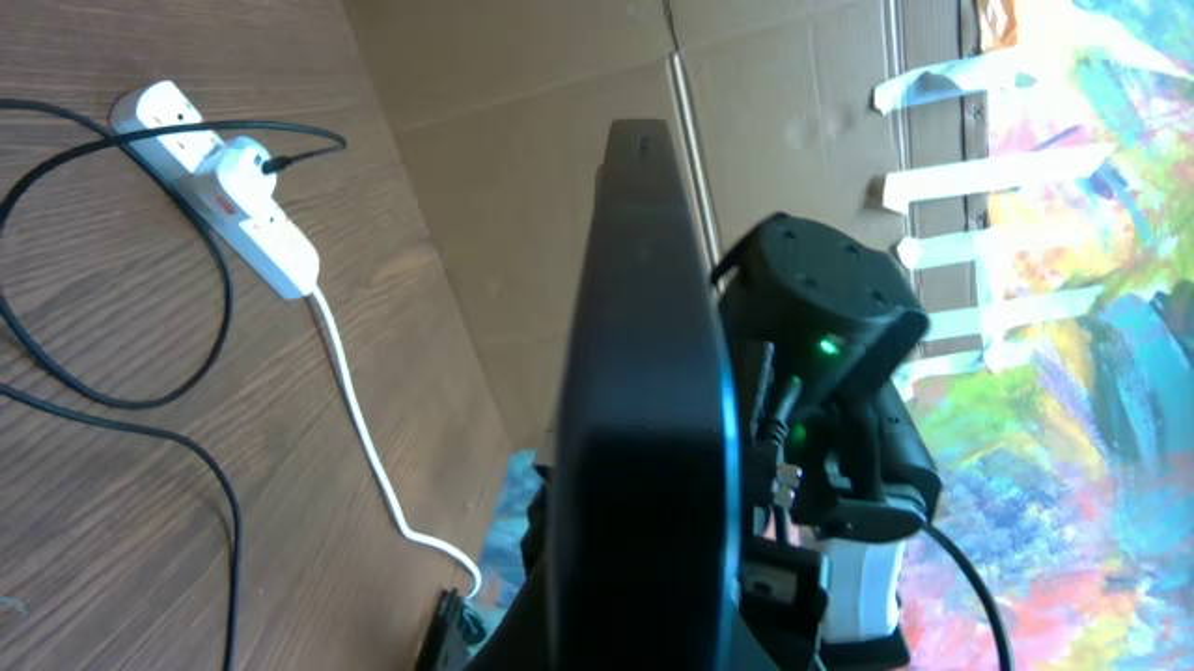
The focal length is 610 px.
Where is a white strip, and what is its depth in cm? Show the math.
Location: (1064, 164)
Opposite edges: (883, 195), (1104, 159)
Apparent size = √((1104 − 883)² + (195 − 159)²) = 224 px
Real size ≈ 32.8 cm
Depth = focal length × real size / apparent size = 610 × 32.8 / 224 = 89.3 cm
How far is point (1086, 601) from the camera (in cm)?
122.0
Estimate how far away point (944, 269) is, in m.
0.983
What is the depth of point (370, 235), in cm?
78.2
